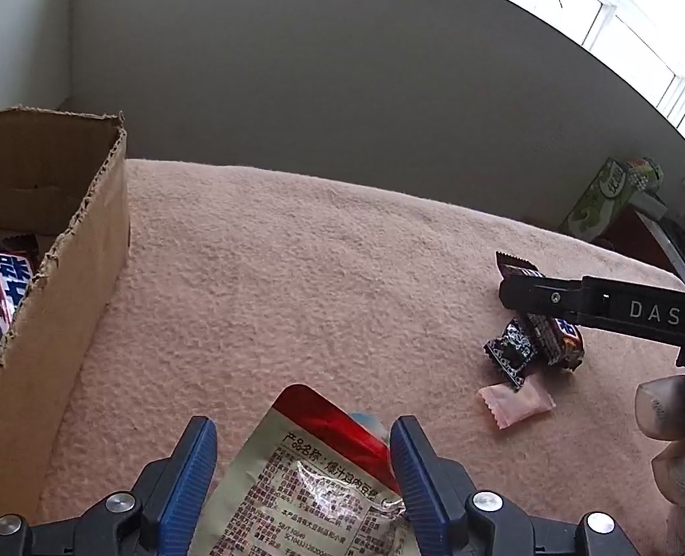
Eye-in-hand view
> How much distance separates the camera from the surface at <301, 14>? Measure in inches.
That's 19.6 in.
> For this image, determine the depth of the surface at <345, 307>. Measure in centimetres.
I'd estimate 18.0 cm.
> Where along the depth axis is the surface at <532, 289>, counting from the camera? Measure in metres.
Approximately 0.173 m.
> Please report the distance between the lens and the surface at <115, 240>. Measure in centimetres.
13.3 cm from the camera.
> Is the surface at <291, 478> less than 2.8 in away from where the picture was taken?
No
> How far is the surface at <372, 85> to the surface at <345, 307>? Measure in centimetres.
My estimate is 54.1 cm.
